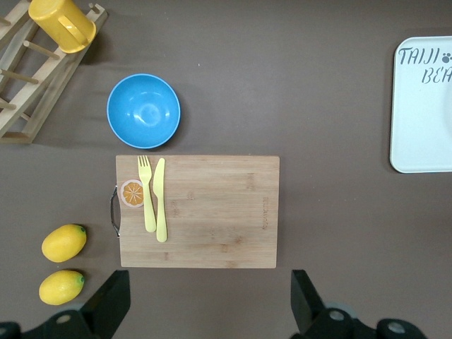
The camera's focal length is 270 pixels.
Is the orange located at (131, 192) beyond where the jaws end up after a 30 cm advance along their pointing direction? yes
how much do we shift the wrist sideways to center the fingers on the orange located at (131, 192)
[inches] left 7
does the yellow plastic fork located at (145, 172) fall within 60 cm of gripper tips yes
